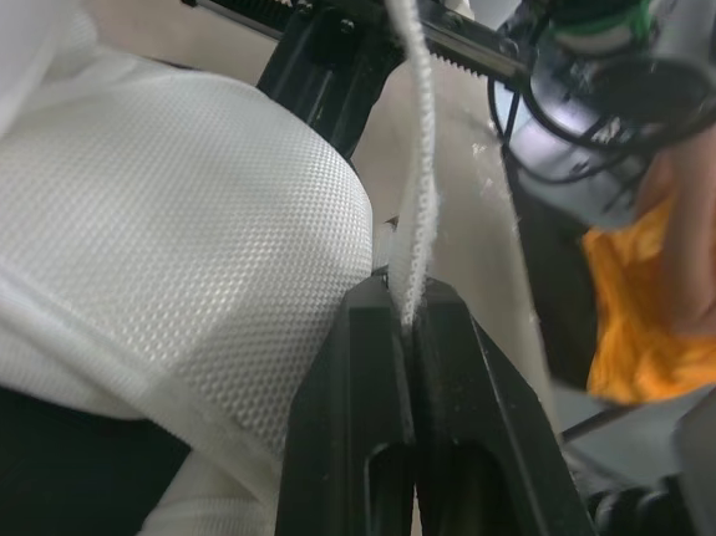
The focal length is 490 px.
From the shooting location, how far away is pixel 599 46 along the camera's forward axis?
0.789ft

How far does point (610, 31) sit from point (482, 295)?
0.139 meters

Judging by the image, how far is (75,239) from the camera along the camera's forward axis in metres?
0.075

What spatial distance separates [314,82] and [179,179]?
74 millimetres

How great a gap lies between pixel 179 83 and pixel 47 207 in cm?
4.5

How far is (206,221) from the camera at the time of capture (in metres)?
0.086

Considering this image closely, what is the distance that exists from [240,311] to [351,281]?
0.080ft

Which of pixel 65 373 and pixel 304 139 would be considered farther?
pixel 304 139

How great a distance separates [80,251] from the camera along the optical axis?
74mm

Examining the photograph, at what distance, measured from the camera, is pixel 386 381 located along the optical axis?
0.062m

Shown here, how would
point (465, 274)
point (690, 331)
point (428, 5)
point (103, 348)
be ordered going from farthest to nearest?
1. point (690, 331)
2. point (465, 274)
3. point (428, 5)
4. point (103, 348)

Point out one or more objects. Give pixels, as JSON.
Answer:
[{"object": "thin white strap", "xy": [419, 161]}]

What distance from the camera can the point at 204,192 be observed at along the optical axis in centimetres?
9.0

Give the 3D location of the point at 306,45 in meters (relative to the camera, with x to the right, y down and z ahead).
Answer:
(-0.016, -0.068, 0.149)

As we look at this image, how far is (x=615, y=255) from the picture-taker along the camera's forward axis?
940mm

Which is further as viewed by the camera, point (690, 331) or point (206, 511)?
point (690, 331)

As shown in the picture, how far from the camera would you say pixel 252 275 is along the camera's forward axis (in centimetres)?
8.4

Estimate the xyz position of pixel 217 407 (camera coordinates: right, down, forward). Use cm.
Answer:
(-2.1, 2.1, 7.2)
